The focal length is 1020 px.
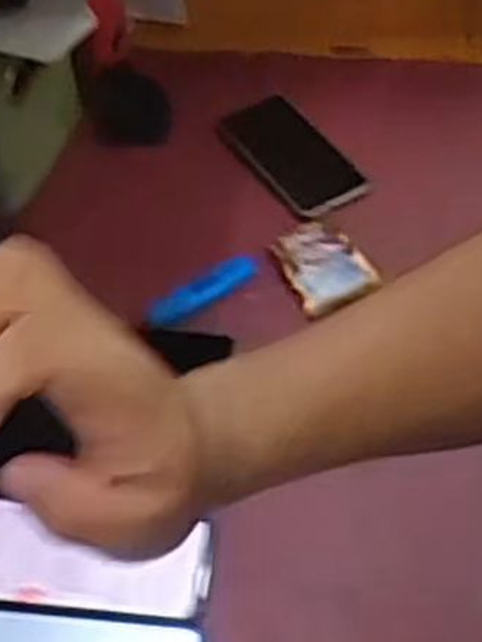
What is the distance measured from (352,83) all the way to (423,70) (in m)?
0.078

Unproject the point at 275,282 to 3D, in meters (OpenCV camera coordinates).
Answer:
(0.031, -0.034, 0.890)

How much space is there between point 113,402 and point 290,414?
97 millimetres

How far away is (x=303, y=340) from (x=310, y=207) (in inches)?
20.60

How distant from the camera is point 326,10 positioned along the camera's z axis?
1045mm

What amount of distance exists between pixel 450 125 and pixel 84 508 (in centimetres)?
87.5

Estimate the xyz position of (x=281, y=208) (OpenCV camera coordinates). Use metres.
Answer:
(0.038, -0.104, 0.938)

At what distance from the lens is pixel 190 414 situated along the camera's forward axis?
378mm

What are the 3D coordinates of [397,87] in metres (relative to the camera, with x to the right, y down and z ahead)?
(0.171, -0.257, 1.099)

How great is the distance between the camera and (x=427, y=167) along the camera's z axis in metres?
1.159

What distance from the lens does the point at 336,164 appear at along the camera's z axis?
96.2 centimetres

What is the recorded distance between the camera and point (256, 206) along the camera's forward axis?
0.940m

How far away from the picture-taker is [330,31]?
3.486ft

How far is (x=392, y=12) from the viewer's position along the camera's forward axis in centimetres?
103.8

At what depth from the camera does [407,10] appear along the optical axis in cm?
103.4

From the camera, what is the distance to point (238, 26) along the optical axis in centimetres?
106.2

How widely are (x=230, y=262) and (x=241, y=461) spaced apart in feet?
1.630
